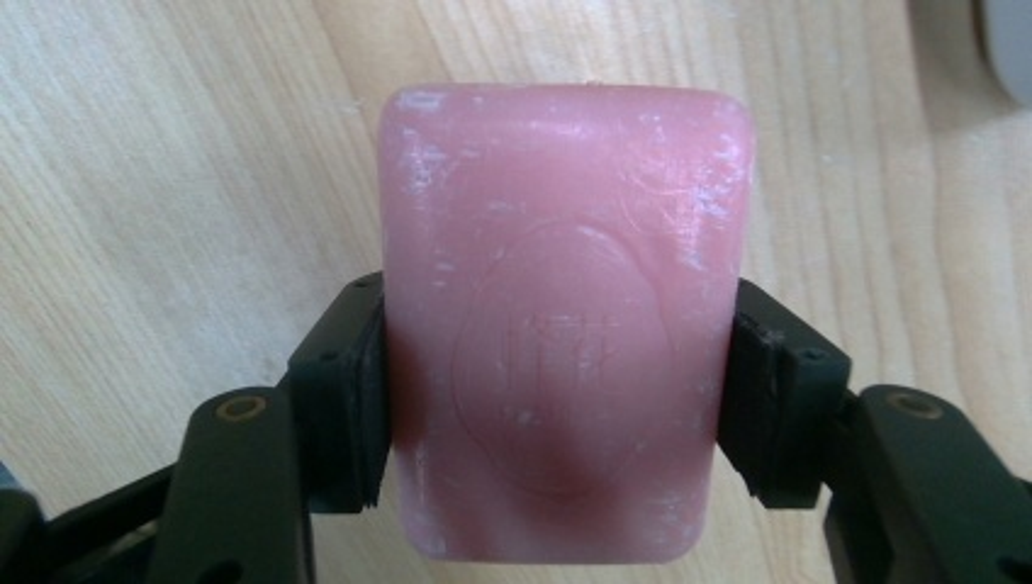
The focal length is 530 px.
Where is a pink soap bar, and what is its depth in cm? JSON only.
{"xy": [563, 191], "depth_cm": 6.2}
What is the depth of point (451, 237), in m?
0.065
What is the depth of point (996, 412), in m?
0.143
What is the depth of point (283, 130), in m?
0.115
